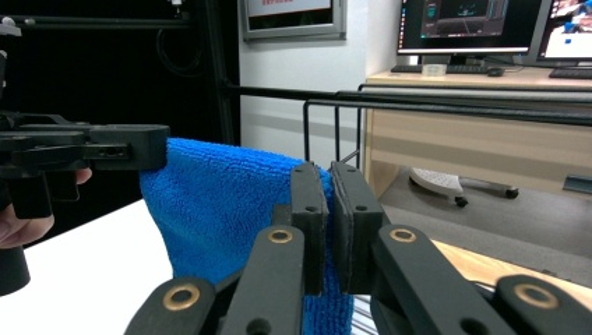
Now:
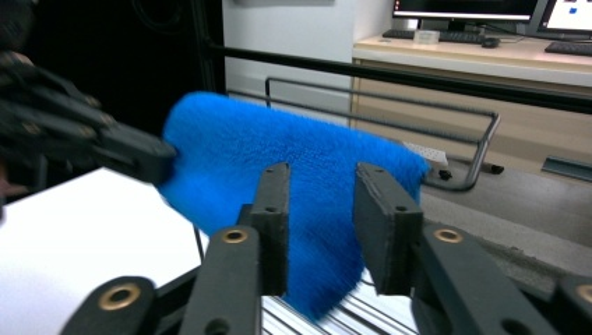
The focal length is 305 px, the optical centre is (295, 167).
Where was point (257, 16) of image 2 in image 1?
[272, 57]
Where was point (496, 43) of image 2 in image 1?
[500, 73]
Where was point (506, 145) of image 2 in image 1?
[523, 166]
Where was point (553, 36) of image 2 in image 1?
[550, 65]
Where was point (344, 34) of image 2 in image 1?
[356, 69]
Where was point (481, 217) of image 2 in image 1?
[504, 240]
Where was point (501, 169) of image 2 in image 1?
[516, 193]
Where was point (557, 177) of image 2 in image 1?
[580, 195]
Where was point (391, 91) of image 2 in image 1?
[404, 120]
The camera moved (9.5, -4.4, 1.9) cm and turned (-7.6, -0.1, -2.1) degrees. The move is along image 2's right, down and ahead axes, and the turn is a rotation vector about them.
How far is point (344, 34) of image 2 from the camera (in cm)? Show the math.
Same point in image 1: (356, 69)
Lens distortion: small
Corrected for the turn = (356, 69) rotated by (7.6, 0.1, 2.1) degrees = (364, 25)
Shift in x = 364 − 344 = 20 px
Pixels from centre = 364 − 295 = 69 px
Depth = (focal length × move right − pixels from centre × move ahead) ÷ shift = (305 × 9.5 − 69 × 1.9) ÷ 20 = (2897.5 − 131.1) ÷ 20 = 2766.4 ÷ 20 = 138.3 cm
